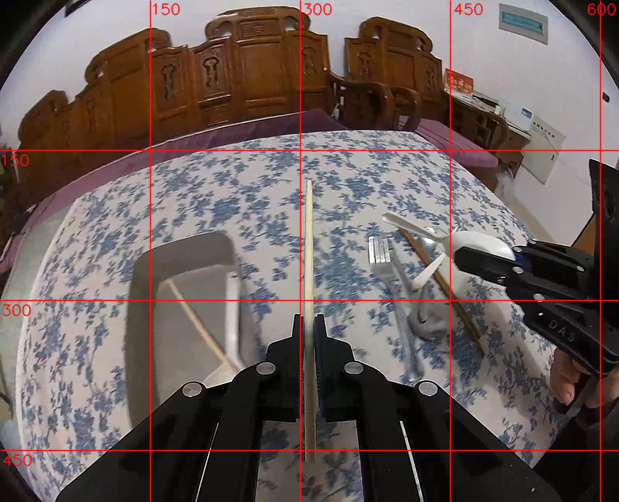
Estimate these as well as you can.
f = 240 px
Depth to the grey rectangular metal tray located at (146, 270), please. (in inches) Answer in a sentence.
That's 9.0 in.
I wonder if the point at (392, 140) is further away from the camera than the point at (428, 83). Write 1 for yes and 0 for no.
0
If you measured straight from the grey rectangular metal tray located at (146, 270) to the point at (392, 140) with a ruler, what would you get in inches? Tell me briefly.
Somewhere around 25.1 in.
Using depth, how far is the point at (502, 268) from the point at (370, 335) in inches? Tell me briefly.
Roughly 5.8 in in a straight line.
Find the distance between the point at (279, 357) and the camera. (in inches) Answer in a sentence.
The point at (279, 357) sits about 3.5 in away.
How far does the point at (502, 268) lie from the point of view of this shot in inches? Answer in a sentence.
The depth is 4.6 in.
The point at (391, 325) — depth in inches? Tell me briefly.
About 9.3 in from the camera.
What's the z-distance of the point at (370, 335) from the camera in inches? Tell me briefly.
Looks like 9.0 in.
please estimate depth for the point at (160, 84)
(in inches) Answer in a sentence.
The depth is 28.9 in.
